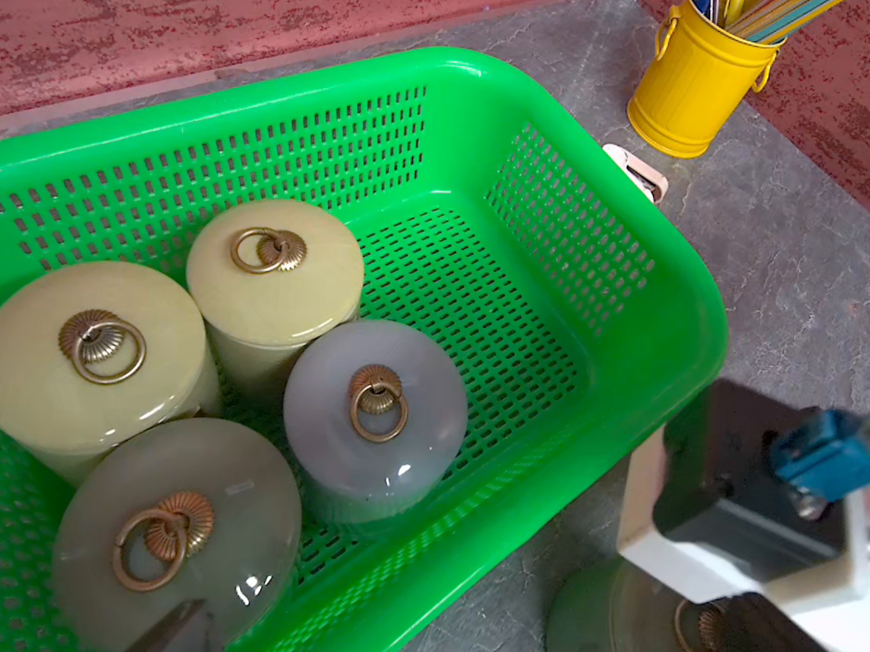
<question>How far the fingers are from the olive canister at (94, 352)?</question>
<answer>0.186 m</answer>
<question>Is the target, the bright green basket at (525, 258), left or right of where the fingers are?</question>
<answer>Right</answer>
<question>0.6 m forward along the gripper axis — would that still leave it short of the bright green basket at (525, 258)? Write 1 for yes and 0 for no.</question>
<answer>0</answer>
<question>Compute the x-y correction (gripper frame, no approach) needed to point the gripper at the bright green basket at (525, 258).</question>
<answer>Right 0.042 m, then down 0.051 m</answer>
